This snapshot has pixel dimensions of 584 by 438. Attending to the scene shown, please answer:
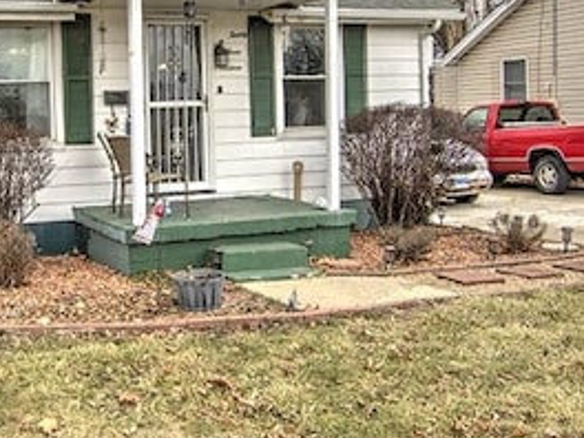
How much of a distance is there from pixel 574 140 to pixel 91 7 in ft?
30.3

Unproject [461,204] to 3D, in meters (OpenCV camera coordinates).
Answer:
(2.63, -0.27, 13.27)

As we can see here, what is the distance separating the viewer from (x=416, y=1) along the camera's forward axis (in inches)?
384

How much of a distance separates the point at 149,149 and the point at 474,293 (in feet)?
12.4

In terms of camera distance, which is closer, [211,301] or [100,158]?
[211,301]

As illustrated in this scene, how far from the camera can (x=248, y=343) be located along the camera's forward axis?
5.07 meters

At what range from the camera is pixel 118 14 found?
814 centimetres

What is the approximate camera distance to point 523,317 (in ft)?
19.3

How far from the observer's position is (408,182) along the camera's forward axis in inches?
353

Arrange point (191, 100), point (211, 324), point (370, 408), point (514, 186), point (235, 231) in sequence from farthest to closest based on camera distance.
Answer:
point (514, 186), point (191, 100), point (235, 231), point (211, 324), point (370, 408)

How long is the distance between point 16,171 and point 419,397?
14.5 feet

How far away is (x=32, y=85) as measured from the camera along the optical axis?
310 inches

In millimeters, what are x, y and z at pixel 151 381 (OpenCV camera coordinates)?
(-765, 871, 4320)

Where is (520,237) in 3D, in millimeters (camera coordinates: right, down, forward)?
(2182, 152, 8249)

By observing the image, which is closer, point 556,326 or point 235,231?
point 556,326

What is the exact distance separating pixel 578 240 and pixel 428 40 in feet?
9.54

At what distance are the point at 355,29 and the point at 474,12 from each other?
21.8 m

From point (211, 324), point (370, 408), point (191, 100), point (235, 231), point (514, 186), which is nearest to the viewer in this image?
point (370, 408)

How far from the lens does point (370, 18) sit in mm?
9425

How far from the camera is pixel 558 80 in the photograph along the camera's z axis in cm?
1823

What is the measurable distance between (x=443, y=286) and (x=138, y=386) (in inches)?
128

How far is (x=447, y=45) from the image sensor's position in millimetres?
32271

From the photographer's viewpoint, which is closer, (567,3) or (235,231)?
(235,231)
